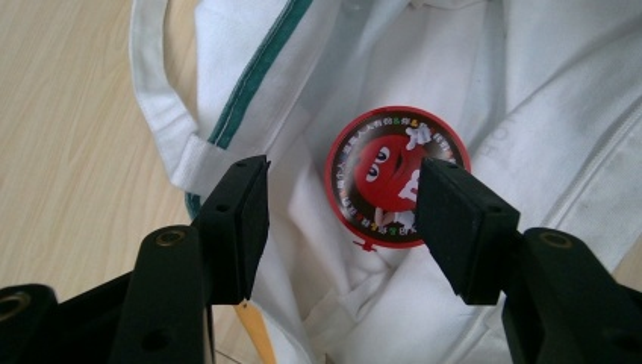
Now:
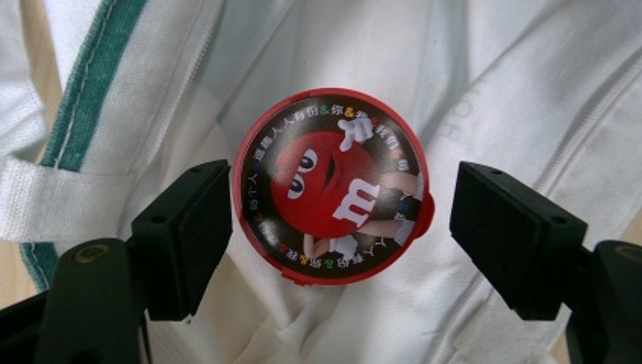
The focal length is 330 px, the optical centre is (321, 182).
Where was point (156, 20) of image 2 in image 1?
[288, 54]
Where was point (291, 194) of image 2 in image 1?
[369, 178]
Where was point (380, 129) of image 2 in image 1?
[436, 136]
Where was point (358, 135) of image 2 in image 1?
[419, 139]
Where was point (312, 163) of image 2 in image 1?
[385, 156]
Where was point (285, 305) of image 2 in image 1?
[346, 274]
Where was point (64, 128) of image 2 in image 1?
[225, 119]
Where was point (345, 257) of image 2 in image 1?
[405, 226]
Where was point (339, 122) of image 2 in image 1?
[407, 129]
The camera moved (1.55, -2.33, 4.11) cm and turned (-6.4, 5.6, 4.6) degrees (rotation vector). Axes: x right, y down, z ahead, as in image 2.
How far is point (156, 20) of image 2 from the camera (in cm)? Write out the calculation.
Same point in image 1: (288, 54)
Lens distortion: small
Corrected for the turn = (288, 54) rotated by (6.4, -5.6, -4.6) degrees = (240, 12)
Disparity in x = 240 - 156 = 84 px
Pixels from centre = 240 - 321 = -81 px
Depth = (focal length × move right - pixels from centre × move ahead) / disparity = (330 × 1.55 - (-81) × 4.11) / 84 = (511.5 - (-332.91)) / 84 = 844.41 / 84 = 10.1 cm
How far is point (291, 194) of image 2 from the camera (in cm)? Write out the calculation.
Same point in image 1: (369, 178)
Lens distortion: small
Corrected for the turn = (369, 178) rotated by (6.4, -5.6, -4.6) degrees = (335, 139)
Disparity in y = 139 - 194 = -55 px
Pixels from centre = 139 - 182 = -43 px
Depth = (focal length × move down - pixels from centre × move ahead) / disparity = (330 × (-2.33) - (-43) × 4.11) / (-55) = (-768.9 - (-176.73)) / (-55) = -592.17 / (-55) = 10.8 cm
